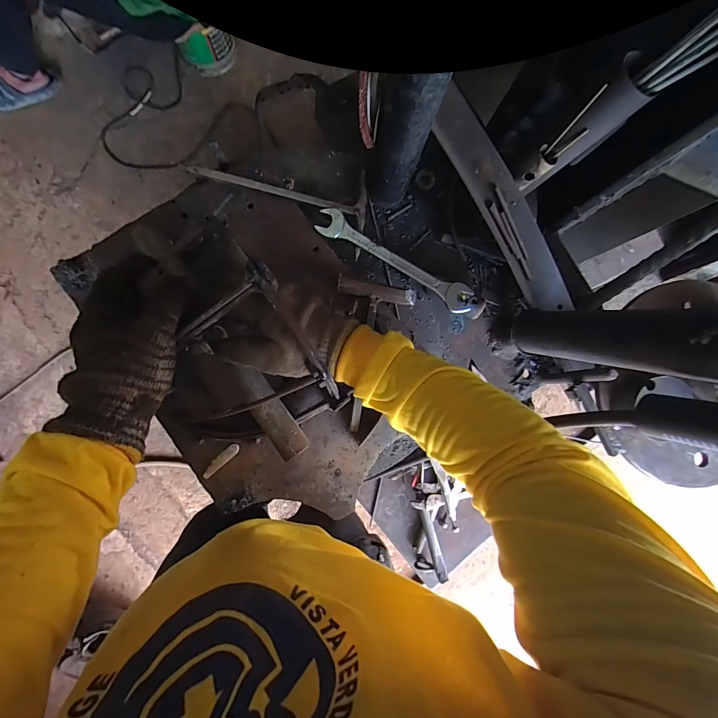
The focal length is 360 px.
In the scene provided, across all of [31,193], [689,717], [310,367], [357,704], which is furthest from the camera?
[31,193]

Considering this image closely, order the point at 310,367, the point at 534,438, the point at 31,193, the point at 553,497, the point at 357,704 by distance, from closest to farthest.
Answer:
the point at 357,704 < the point at 553,497 < the point at 534,438 < the point at 310,367 < the point at 31,193

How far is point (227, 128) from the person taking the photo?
1237mm

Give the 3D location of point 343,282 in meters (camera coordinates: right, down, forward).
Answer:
(-0.018, -0.089, 0.418)

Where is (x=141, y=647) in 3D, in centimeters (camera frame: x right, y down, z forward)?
(-14.7, 19.5, 24.3)

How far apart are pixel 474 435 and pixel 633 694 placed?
0.17 meters

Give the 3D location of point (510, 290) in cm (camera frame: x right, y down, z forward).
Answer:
(20.2, -9.2, 47.8)

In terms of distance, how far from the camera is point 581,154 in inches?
15.91

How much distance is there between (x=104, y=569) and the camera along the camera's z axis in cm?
114.9

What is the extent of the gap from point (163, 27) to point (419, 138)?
1.23 m

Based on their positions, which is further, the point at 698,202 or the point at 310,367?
the point at 698,202

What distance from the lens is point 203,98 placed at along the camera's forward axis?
1.30 metres

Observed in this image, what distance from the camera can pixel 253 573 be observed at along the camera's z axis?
29.2cm

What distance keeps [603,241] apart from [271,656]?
0.71 m

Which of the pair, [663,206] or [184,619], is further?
[663,206]

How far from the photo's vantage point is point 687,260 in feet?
4.03

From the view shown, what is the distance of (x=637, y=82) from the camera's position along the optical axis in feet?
1.10

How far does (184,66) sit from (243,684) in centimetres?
175.2

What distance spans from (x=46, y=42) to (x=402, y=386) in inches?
74.41

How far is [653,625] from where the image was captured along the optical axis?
0.16 m

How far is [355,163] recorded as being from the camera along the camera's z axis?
0.47 metres

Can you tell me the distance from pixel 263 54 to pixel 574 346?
5.009ft

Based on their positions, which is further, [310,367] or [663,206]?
[663,206]
